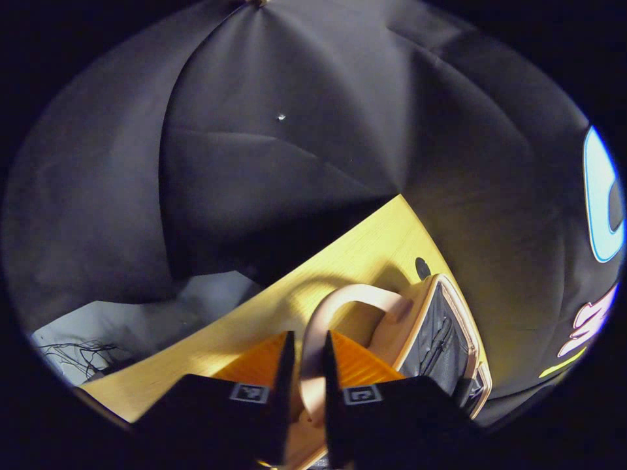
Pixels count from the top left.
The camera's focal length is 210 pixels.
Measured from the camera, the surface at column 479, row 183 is 26.6 cm away.
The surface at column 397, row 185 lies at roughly 42.3 cm from the camera.
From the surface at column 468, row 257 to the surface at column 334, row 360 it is 41.9 cm.
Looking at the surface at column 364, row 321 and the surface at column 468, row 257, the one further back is the surface at column 468, row 257.
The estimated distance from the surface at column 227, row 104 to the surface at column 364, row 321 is 36.7 cm.
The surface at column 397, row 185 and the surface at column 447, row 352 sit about 37.7 cm from each other.
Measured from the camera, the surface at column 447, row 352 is 19.5 cm away.
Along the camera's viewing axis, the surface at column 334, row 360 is 9.4 cm out.
